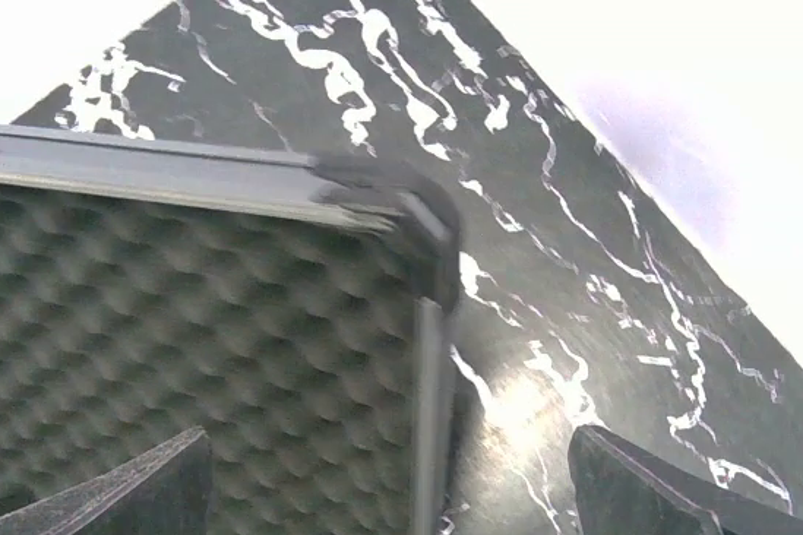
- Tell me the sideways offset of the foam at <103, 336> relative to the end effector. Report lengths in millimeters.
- 121 millimeters left.
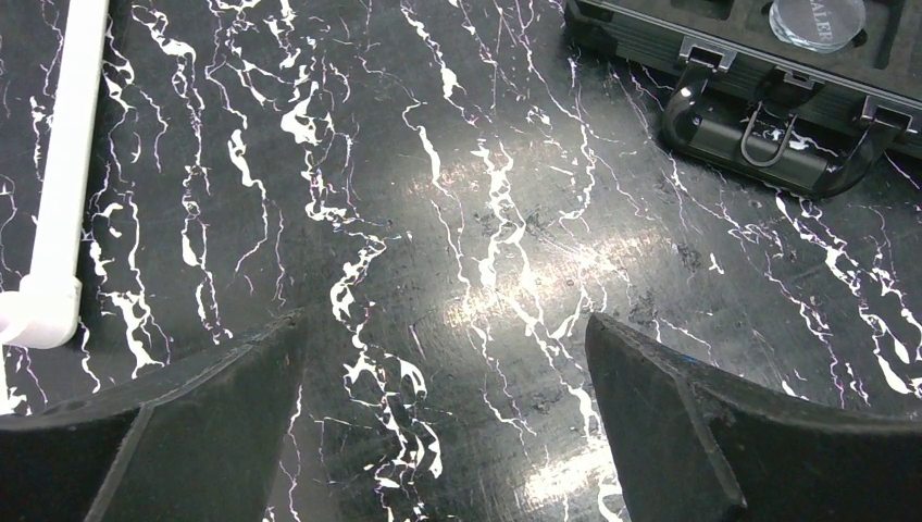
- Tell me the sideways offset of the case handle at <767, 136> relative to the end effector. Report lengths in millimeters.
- 240 millimeters right.
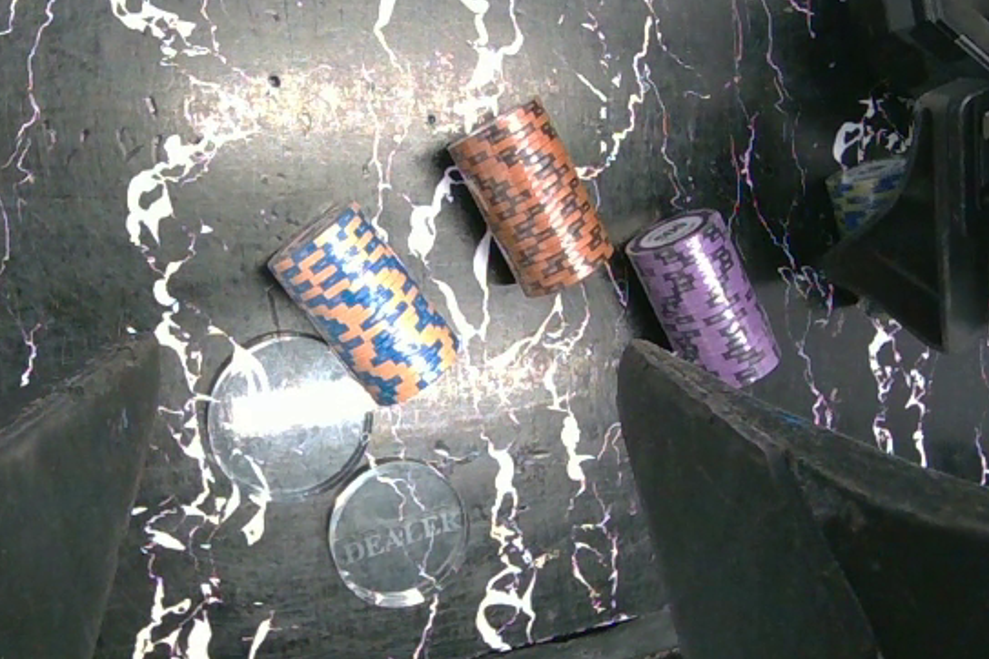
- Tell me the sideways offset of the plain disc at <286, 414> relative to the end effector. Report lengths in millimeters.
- 41 millimeters left.
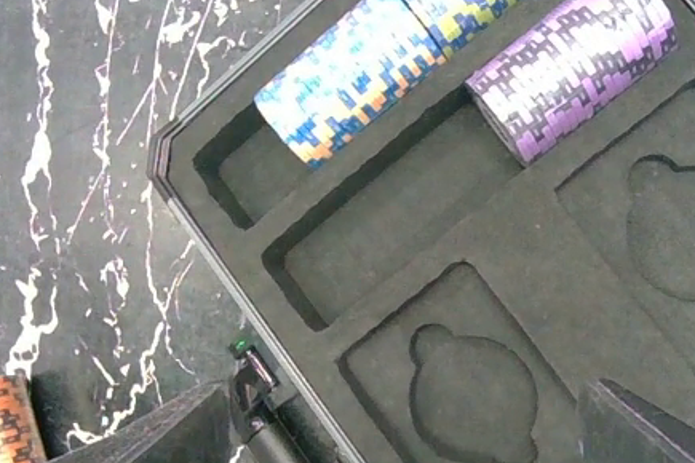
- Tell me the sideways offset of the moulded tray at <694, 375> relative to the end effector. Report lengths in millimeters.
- 103 millimeters right.
